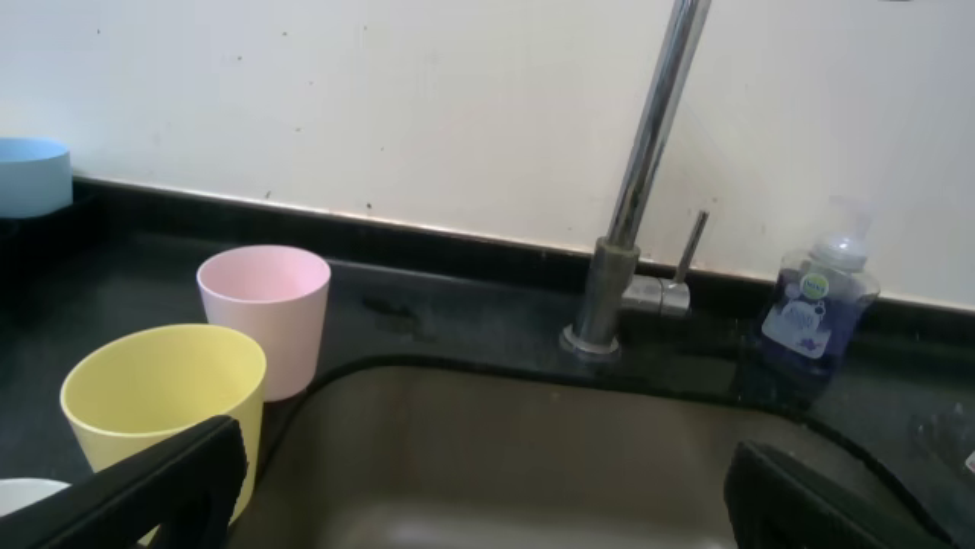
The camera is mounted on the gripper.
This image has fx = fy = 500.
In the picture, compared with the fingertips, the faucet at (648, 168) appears higher.
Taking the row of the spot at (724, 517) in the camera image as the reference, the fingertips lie above it.
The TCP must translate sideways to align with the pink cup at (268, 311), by 12.6 cm to the left.
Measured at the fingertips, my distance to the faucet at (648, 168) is 31.9 cm.
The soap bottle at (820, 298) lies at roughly 43.1 cm from the camera.
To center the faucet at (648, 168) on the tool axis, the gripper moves 11.4 cm to the right and 2.6 cm down.
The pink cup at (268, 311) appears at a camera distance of 28.1 cm.
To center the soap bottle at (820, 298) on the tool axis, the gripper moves 28.5 cm to the right and 14.2 cm down.
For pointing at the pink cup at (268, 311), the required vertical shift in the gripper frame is down.
